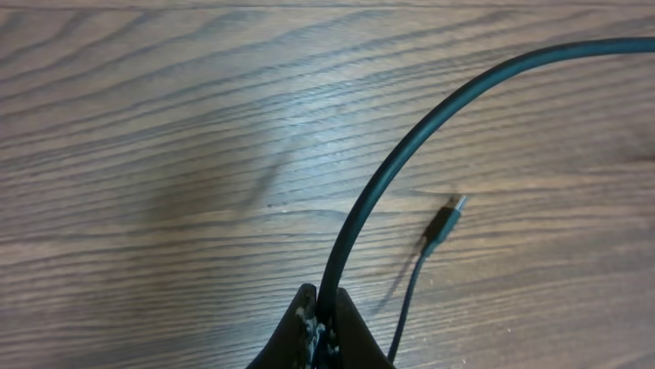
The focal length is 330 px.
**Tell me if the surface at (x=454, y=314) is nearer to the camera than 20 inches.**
Yes

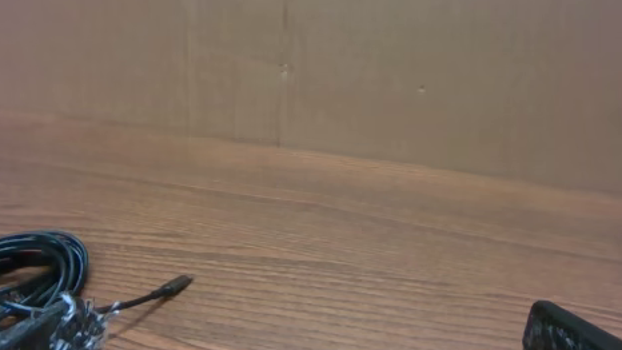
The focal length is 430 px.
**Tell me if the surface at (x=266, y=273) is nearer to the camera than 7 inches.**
No

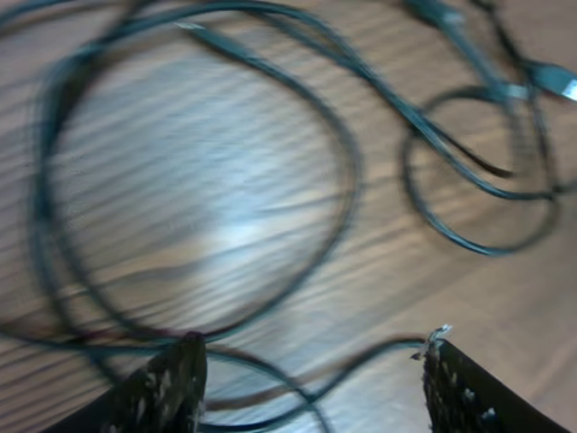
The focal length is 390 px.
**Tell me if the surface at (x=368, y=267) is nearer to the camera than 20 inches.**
Yes

